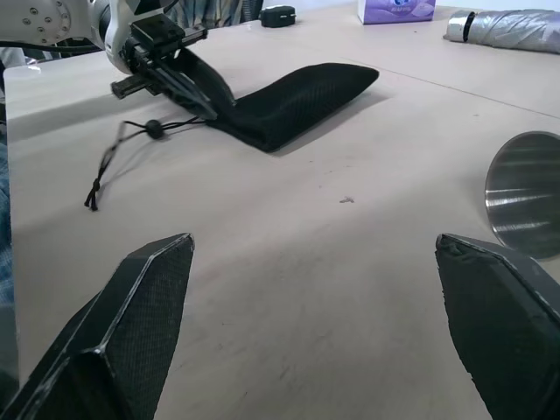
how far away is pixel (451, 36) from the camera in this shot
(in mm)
471 millimetres

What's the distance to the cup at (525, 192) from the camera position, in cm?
17.7 centimetres

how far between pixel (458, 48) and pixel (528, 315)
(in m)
0.490 metres

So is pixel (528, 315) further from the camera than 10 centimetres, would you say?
nope

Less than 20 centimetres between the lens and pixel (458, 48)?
nope

